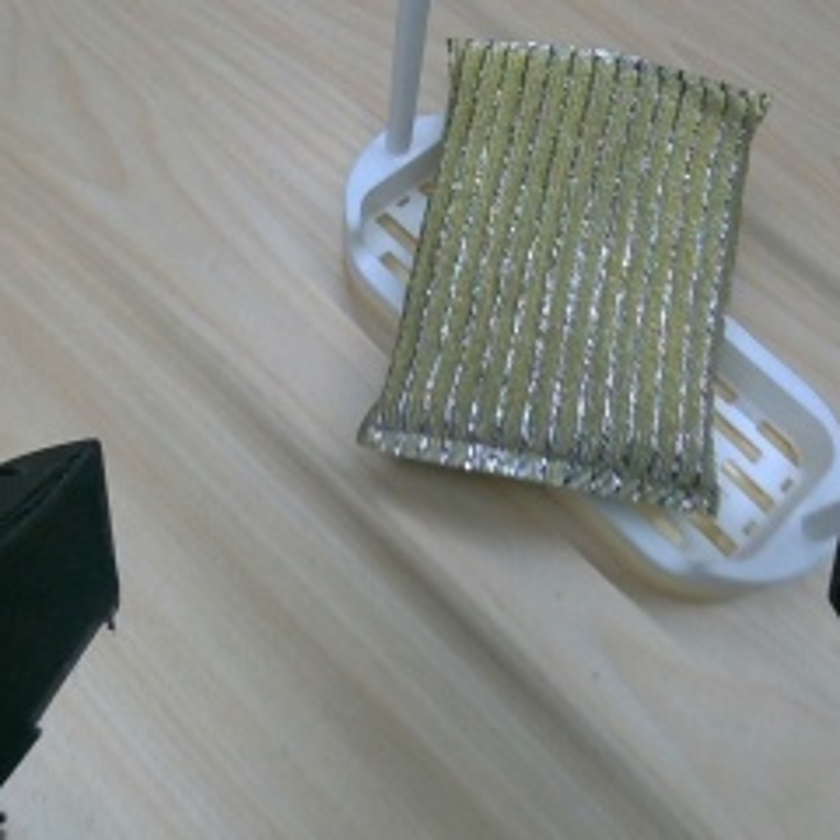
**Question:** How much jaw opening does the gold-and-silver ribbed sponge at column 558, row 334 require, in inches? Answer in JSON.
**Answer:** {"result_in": 3.3}

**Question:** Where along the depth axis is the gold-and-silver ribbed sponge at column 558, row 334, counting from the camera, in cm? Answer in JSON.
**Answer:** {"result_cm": 20.2}

